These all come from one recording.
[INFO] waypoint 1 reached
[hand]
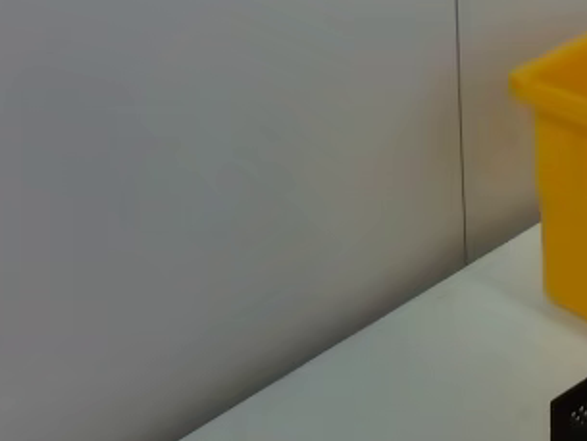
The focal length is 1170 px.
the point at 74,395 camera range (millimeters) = 472
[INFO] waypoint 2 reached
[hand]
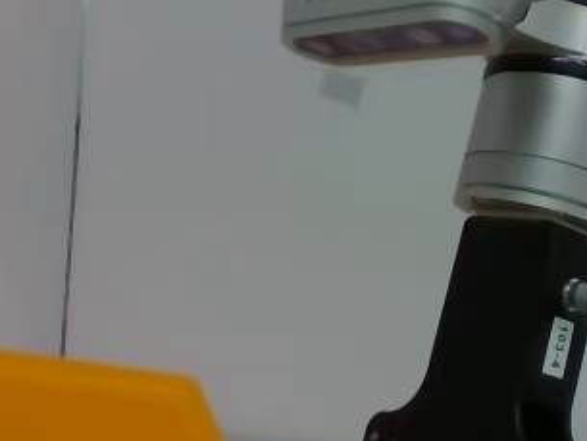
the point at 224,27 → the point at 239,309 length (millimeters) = 203
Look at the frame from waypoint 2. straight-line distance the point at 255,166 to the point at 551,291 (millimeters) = 442
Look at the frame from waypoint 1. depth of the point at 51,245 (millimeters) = 438
